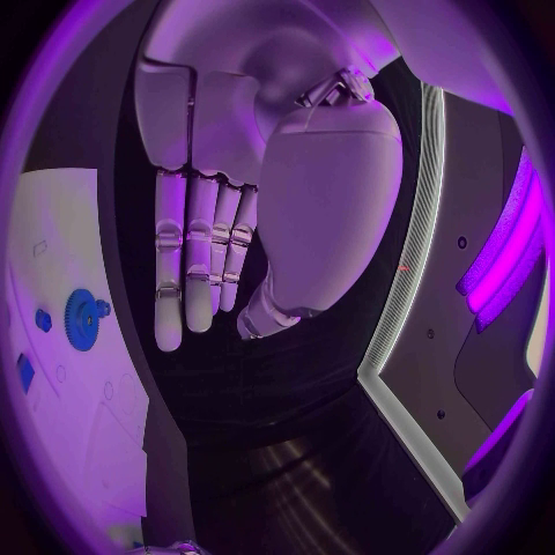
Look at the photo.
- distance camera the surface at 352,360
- I'd estimate 52.7 inches.
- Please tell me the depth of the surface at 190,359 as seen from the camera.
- 26.1 inches from the camera.
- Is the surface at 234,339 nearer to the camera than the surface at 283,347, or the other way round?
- The surface at 234,339 is closer to the camera.
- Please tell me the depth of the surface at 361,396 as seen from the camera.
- The camera is 59.1 inches from the surface at 361,396.
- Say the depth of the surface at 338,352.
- Its depth is about 46.3 inches.
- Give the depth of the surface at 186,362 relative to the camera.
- About 25.9 inches from the camera.
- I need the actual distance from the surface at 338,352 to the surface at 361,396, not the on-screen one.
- 34.5 inches or so.
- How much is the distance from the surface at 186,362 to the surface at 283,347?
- They're about 21.4 inches apart.
